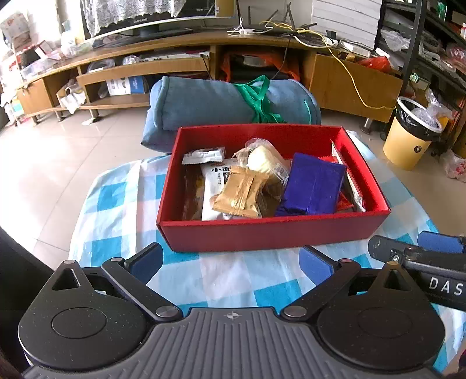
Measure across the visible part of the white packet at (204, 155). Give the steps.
True size ≈ 6.0 cm
Endpoints: (183, 157), (224, 154)
Size in the image = sqrt((224 - 183)^2 + (157 - 154)^2) = 41 px
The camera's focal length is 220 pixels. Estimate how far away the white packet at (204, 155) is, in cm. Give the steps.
Distance from the camera = focal length * true size / size in the image = 220 * 6.0 / 41 = 32.2 cm
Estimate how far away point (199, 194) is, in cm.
29.8
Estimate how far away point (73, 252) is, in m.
0.272
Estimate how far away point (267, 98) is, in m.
0.427
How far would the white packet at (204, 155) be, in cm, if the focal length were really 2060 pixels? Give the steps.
Distance from the camera = focal length * true size / size in the image = 2060 * 6.0 / 41 = 301.5 cm
